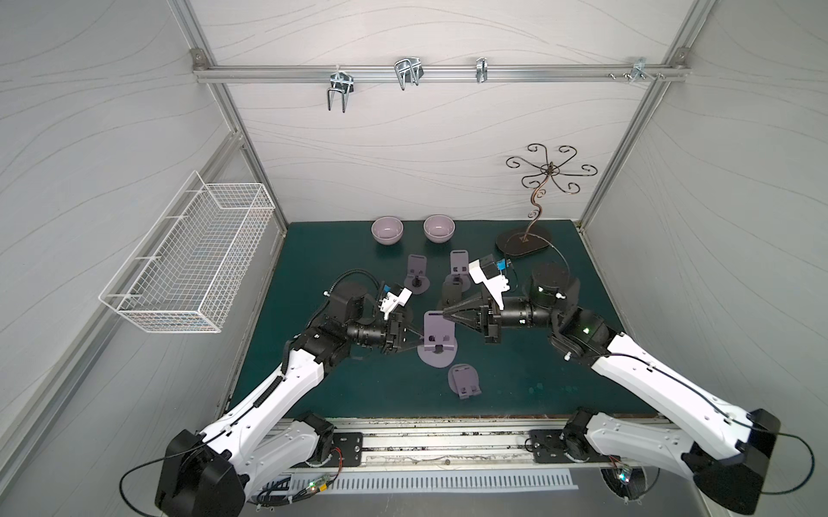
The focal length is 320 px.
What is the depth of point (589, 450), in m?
0.647
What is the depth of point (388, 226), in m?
1.167
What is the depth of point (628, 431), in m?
0.587
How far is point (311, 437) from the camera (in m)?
0.618
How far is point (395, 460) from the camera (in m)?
0.740
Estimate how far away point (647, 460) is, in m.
0.542
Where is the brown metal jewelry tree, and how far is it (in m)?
(513, 242), 1.169 m
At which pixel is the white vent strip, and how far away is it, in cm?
(436, 480), 71.6 cm
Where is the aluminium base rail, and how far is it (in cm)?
(394, 445), 76.6 cm
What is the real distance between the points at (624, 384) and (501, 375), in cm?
41.6
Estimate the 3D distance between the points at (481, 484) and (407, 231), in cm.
77.4
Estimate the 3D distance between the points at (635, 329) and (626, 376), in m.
0.656
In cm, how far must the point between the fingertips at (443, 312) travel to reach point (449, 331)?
4.2
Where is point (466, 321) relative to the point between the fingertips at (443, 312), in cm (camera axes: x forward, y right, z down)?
-0.9, 4.1, 1.5
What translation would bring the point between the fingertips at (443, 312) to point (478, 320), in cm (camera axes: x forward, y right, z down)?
-1.7, 6.3, 1.1
